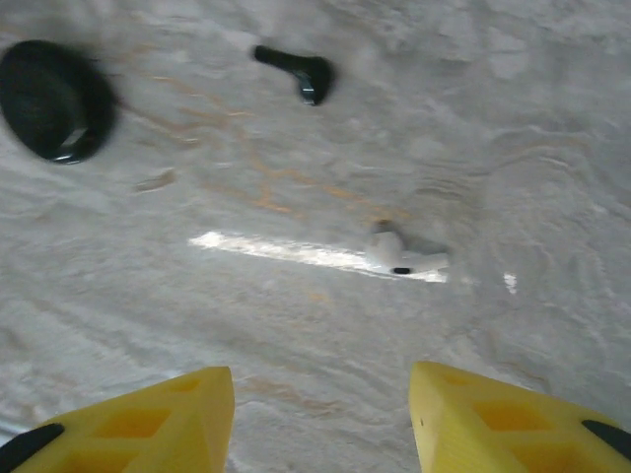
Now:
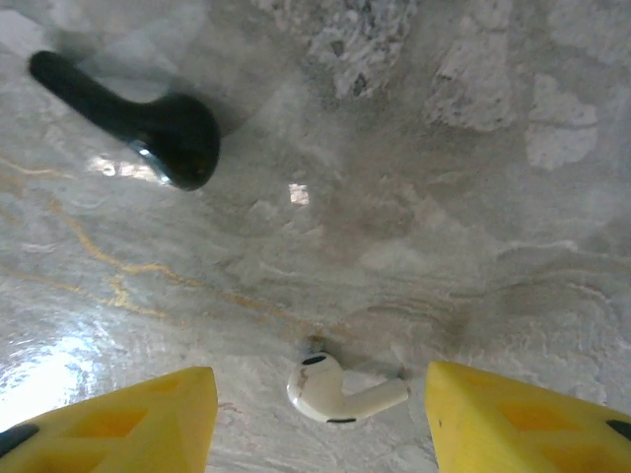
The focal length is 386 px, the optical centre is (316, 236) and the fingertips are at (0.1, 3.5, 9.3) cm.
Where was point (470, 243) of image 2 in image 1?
[473, 133]
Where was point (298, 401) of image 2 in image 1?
[371, 265]
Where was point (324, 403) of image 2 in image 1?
[390, 256]
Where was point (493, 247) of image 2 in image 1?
[487, 135]
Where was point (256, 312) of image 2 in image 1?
[346, 202]
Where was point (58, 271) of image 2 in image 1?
[232, 181]
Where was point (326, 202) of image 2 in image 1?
[386, 115]
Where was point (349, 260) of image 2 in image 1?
[401, 154]
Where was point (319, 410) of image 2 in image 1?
[386, 265]
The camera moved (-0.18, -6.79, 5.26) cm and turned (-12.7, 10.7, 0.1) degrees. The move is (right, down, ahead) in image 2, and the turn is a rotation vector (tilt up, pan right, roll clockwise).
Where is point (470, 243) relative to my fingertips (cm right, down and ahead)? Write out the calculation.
Match in image 1: (473, 133)
Lens distortion: small
With the camera's turn undone = (473, 133) rotated by (12.7, -10.7, -0.1) degrees = (403, 43)
Disparity in y = 43 - 243 = -200 px
Pixels from centre = 43 - 236 = -193 px
Depth = (focal length · move down - pixels from centre · move ahead) / disparity = (386 · (-6.79) - (-193) · 5.26) / (-200) = (-2620.94 - (-1015.18)) / (-200) = -1605.76 / (-200) = 8.0 cm
Right of the camera = (x - centre x) · depth / focal length = (470 - 316) · 8.0 / 386 = 3.2 cm
Down from the camera = (y - centre y) · depth / focal length = (243 - 236) · 8.0 / 386 = 0.1 cm
Offset = (right, down, depth) - fingertips = (3.2, 0.1, 8.0) - (0.1, 3.5, 9.3) = (3.1, -3.4, -1.3) cm
Between the fingers? no
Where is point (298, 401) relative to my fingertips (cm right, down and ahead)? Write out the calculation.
Match in image 1: (371, 265)
Lens distortion: small
With the camera's turn undone = (371, 265) rotated by (12.7, -10.7, -0.1) degrees = (298, 179)
Disparity in y = 179 - 401 = -222 px
Pixels from centre = 179 - 236 = -57 px
Depth = (focal length · move down - pixels from centre · move ahead) / disparity = (386 · (-6.79) - (-57) · 5.26) / (-222) = (-2620.94 - (-299.82)) / (-222) = -2321.12 / (-222) = 10.5 cm
Right of the camera = (x - centre x) · depth / focal length = (298 - 316) · 10.5 / 386 = -0.5 cm
Down from the camera = (y - centre y) · depth / focal length = (401 - 236) · 10.5 / 386 = 4.5 cm
Offset = (right, down, depth) - fingertips = (-0.5, 4.5, 10.5) - (0.1, 3.5, 9.3) = (-0.6, 1.0, 1.2) cm
Between the fingers? maybe
